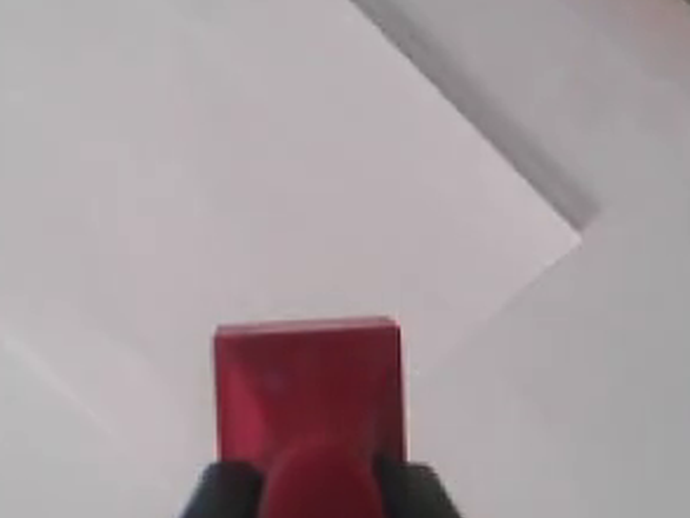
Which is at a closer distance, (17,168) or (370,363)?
(370,363)

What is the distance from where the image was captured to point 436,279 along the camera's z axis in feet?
0.80

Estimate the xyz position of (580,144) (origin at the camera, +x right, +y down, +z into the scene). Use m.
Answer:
(0.048, -0.023, 0.238)

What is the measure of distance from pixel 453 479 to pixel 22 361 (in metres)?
0.10

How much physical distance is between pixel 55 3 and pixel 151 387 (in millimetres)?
84

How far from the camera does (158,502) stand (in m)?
0.26

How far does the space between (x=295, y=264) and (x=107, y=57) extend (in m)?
0.06

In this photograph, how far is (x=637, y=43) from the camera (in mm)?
234

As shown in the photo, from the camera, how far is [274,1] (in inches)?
9.12

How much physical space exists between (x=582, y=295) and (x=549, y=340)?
1.2 centimetres

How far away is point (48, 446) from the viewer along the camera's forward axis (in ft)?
0.84

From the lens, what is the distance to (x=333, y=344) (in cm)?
11.6

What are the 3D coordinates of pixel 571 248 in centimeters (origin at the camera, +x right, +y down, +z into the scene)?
(4.7, -0.2, 24.3)

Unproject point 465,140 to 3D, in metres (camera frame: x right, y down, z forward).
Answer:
(0.025, -0.024, 0.238)

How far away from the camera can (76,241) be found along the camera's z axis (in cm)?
24.4

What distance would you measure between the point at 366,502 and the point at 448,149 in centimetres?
14.4

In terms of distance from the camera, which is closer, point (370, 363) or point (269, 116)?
point (370, 363)

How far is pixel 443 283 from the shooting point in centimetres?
24.5

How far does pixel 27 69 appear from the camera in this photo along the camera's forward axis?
0.24m

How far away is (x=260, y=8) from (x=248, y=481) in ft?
0.47

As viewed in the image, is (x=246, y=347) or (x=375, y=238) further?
(x=375, y=238)
